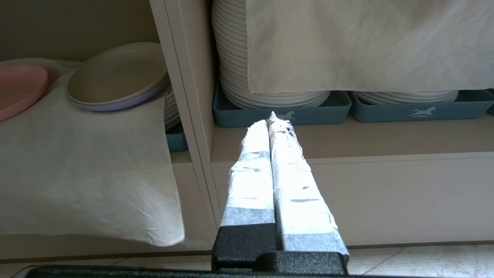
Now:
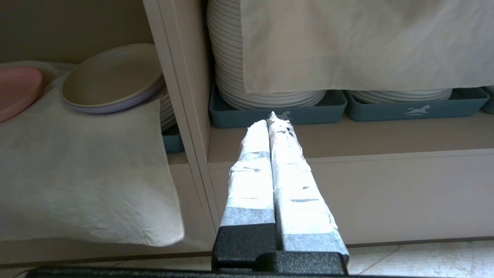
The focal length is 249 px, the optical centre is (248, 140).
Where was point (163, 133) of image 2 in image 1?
[167, 132]
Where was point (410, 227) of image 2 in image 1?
[413, 230]
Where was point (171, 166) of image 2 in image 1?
[173, 164]
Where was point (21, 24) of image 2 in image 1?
[27, 22]
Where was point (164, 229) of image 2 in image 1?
[165, 229]
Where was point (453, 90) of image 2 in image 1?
[459, 92]
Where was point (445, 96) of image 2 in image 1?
[452, 98]
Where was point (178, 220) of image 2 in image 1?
[179, 220]
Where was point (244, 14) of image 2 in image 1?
[249, 13]
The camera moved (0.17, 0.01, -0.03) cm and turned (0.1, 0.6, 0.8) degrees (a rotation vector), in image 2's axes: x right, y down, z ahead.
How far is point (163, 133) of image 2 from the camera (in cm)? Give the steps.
Match in image 1: (167, 132)
Lens distortion: small
Without the rotation = (167, 132) rotated by (-0.1, -0.6, -0.8) degrees = (164, 134)
Shift in x = 164 − 163 = 1 px, too small to triangulate
Depth ≈ 42.4 cm
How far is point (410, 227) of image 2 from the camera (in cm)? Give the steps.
Match in image 1: (413, 230)
Lens distortion: small
Without the rotation = (413, 230) rotated by (-0.1, -0.6, -0.8) degrees = (411, 228)
Shift in x = 411 − 410 = 1 px, too small to triangulate
Depth ≈ 58.9 cm
